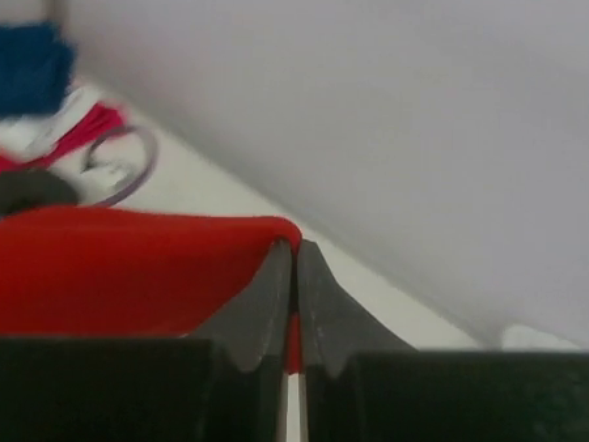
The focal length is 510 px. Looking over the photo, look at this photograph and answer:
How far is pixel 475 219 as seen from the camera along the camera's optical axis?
703mm

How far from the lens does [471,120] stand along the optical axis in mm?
628

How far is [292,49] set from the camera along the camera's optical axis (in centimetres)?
70.2

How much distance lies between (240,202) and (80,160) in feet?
0.850

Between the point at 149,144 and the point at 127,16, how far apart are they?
21.4cm

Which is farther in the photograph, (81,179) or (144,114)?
(144,114)

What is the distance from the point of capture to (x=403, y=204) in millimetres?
750

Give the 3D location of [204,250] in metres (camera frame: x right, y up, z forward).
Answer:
(-0.028, -0.009, 0.158)

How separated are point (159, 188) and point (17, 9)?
1.311ft

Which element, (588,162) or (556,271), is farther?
(556,271)

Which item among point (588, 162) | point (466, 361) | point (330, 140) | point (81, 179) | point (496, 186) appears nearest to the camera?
point (466, 361)

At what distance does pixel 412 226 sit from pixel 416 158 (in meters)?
0.116

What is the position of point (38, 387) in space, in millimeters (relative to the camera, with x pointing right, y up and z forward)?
(-16, -11, 33)

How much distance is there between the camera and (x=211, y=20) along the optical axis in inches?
29.39

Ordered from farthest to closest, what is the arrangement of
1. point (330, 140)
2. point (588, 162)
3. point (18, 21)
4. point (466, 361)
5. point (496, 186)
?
point (18, 21) > point (330, 140) > point (496, 186) > point (588, 162) > point (466, 361)

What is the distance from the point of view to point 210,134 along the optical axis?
0.880 meters

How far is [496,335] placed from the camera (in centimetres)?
79.7

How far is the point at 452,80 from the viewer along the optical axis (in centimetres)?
61.2

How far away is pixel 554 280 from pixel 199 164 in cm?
57.3

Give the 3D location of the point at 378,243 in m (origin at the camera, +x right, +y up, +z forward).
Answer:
(0.135, -0.036, 0.820)

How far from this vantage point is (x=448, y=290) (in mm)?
798

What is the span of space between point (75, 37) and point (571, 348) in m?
0.976
